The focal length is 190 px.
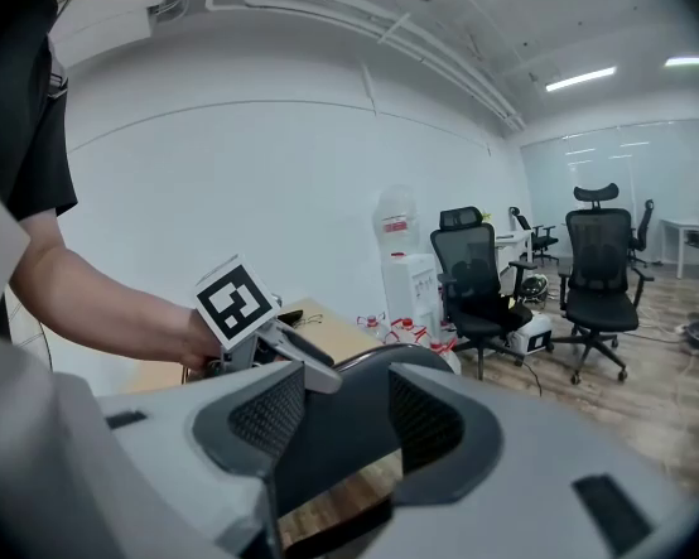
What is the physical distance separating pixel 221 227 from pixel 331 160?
85.6cm

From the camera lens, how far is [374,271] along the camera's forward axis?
4.834 feet

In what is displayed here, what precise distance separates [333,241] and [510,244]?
1.909m

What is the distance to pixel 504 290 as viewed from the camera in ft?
7.468

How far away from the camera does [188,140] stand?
0.759m

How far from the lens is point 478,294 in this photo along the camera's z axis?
136.2 centimetres

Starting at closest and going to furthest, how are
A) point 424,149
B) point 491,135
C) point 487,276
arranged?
point 487,276 → point 424,149 → point 491,135

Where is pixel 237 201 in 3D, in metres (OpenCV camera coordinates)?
(-0.652, -0.456, 0.968)

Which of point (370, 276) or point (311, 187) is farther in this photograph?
point (370, 276)

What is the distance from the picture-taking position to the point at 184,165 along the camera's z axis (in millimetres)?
782

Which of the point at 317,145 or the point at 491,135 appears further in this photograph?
the point at 491,135

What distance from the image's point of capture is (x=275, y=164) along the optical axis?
1.039 m

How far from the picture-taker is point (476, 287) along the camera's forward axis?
1.366 meters

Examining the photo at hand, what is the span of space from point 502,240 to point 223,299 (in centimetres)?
250.2

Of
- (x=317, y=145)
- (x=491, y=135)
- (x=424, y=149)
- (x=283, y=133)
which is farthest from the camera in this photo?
(x=491, y=135)

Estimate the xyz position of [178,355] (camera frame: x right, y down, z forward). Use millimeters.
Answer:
(-192, 87, 163)

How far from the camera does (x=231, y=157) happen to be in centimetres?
90.6

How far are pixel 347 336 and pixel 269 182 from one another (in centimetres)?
100.4

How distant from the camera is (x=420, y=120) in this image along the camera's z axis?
1.605 meters

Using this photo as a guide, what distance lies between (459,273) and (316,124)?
61.63 inches

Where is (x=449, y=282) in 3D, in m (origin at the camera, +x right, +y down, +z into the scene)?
(0.600, 0.017, 1.066)

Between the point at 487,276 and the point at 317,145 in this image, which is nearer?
the point at 317,145

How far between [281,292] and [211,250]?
0.488 metres
